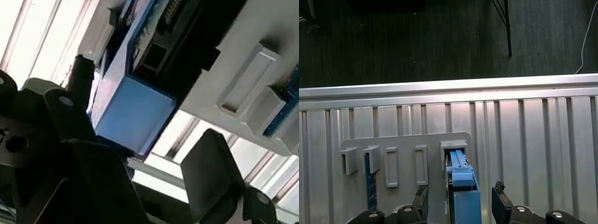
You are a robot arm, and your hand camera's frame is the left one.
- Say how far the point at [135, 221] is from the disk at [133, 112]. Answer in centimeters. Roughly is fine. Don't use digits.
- seven centimetres
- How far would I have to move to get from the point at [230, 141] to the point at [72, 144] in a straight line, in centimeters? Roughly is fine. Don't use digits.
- twenty-six centimetres
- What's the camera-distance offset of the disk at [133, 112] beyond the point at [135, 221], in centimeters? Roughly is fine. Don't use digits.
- six centimetres
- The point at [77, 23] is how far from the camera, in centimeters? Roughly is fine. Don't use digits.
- twenty-eight centimetres
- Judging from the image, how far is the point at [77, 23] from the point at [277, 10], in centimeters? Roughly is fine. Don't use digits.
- fourteen centimetres
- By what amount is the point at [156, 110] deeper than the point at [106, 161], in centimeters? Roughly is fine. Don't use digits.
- five centimetres
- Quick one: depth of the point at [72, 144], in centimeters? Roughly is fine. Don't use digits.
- nine centimetres
